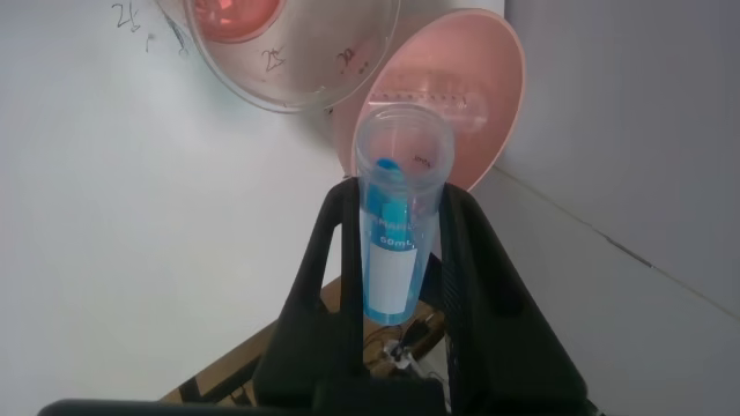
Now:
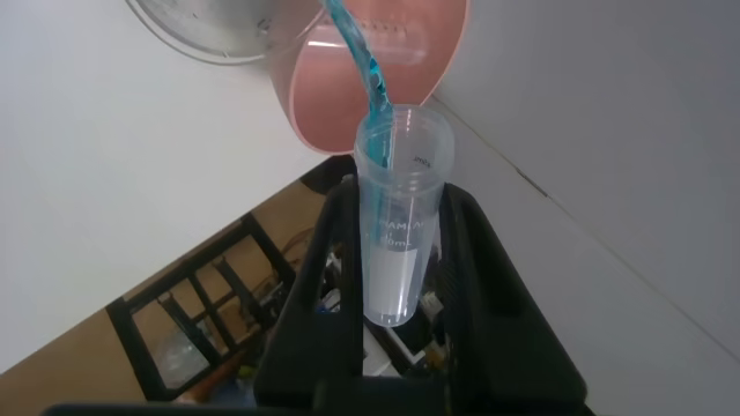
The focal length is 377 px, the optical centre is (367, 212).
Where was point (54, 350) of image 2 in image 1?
out of view
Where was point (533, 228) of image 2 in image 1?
[639, 307]
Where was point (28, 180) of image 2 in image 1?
[124, 248]
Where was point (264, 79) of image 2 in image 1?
[331, 155]
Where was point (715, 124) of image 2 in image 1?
out of view
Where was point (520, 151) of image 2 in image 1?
[607, 217]
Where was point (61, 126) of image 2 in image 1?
[156, 198]
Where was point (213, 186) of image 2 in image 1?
[283, 261]
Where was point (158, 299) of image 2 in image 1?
[232, 395]
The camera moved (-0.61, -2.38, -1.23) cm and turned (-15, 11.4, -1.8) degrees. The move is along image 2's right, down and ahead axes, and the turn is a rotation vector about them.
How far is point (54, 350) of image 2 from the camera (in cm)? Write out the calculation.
Match in image 1: out of view, so can't triangulate
Depth by eye ≈ 131.4 cm
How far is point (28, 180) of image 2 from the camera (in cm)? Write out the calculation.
Match in image 1: (124, 248)
Lens distortion: small
With the camera's turn undone = (124, 248) rotated by (15, -11.4, 1.8) degrees = (-4, 135)
Disparity in y = 135 - 180 = -45 px
Pixels from centre = 135 - 212 = -77 px
Depth = (focal length × move down - pixels from centre × move ahead) / disparity = (377 × (-2.38) - (-77) × (-1.23)) / (-45) = (-897.26 - 94.71) / (-45) = -991.97 / (-45) = 22.0 cm
